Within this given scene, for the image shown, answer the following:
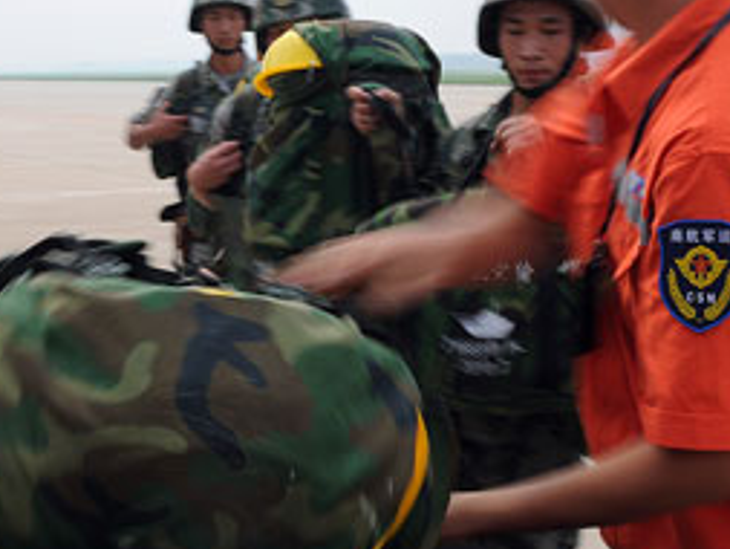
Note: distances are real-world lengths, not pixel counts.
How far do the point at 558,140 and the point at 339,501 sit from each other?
0.77 meters

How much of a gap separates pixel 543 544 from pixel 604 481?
112 centimetres

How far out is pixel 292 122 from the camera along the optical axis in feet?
9.30

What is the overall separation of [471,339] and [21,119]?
2799 cm

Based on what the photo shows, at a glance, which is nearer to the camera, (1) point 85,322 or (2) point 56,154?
(1) point 85,322

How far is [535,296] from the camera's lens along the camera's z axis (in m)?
1.92

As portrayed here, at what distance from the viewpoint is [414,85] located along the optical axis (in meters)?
2.83

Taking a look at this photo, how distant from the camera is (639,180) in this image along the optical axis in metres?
1.20

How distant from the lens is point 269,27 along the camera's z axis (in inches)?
153

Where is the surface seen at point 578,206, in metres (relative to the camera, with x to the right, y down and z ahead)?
(0.28, -0.09, 1.60)

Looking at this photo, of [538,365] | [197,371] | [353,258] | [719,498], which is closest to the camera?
[197,371]

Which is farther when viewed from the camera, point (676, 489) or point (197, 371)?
point (676, 489)

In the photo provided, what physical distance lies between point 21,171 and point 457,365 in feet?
43.3

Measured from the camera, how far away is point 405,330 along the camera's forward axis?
2147mm

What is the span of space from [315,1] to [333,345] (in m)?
2.95

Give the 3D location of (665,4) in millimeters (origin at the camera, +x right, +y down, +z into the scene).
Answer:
(307, -279, 1236)

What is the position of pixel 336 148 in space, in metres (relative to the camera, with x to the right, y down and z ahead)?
(-0.07, -0.31, 2.82)

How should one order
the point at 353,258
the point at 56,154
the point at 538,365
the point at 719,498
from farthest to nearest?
the point at 56,154 → the point at 538,365 → the point at 353,258 → the point at 719,498

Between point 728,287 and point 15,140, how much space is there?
20728 mm

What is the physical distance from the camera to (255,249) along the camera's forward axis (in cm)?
298

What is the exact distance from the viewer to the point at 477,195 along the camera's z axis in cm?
184

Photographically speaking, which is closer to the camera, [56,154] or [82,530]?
[82,530]

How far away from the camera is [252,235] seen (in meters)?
2.95
